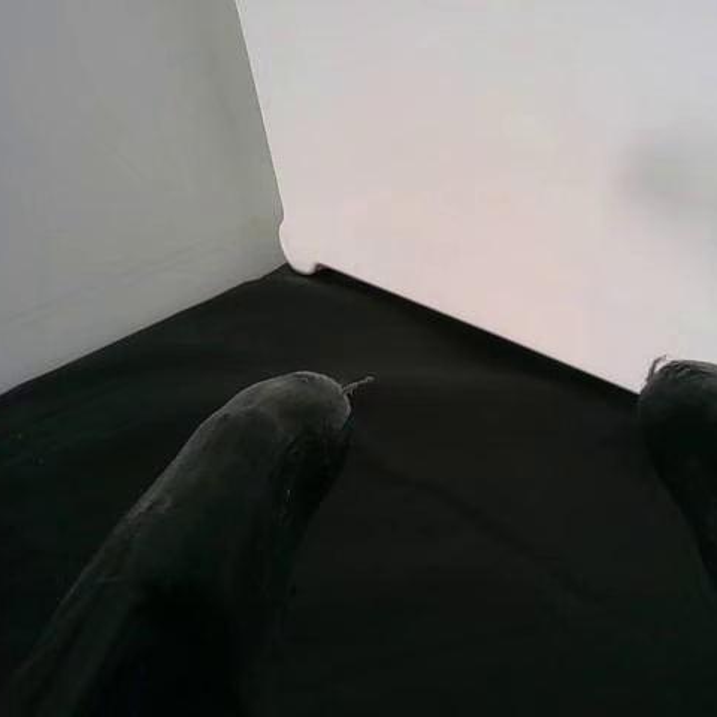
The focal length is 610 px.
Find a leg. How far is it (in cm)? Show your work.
Location: (254, 456)
Edges: (122, 521), (277, 621)
Apparent span = sqrt((277 - 122)^2 + (621 - 521)^2) = 184 px
Actual span ≈ 2.1 cm
Depth = focal length * actual span / apparent span = 610 * 2.1 / 184 = 7.0 cm
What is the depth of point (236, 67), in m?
0.503
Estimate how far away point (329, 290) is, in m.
0.540
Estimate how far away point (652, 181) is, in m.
0.294
